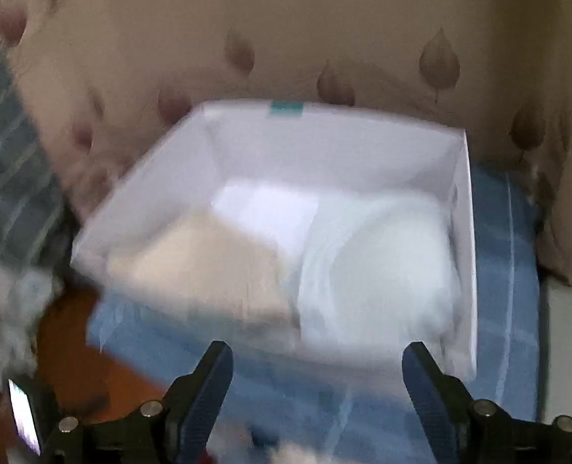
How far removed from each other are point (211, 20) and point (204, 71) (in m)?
0.098

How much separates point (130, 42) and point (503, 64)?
1.911 feet

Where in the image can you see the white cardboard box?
(464, 248)

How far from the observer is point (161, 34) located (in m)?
0.420

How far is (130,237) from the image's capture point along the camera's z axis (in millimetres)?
284

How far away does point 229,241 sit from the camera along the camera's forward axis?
302mm

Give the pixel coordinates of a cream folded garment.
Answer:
[204,273]

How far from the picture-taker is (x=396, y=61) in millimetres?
375

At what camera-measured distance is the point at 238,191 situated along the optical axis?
0.417 meters

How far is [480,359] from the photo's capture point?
216mm

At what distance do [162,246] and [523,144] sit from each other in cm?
50.9

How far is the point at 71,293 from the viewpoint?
1004 mm

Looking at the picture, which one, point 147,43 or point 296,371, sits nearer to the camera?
point 296,371

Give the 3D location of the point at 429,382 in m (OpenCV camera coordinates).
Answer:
(0.045, 0.047, 0.082)

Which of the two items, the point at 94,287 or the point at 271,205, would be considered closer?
the point at 271,205

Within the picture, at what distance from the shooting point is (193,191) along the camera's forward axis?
37.4 cm

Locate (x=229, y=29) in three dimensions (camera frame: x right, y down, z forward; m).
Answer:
(-0.097, -0.326, 0.413)

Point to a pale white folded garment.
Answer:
(379,268)

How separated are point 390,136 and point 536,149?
0.866 ft

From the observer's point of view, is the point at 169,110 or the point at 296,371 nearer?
the point at 296,371
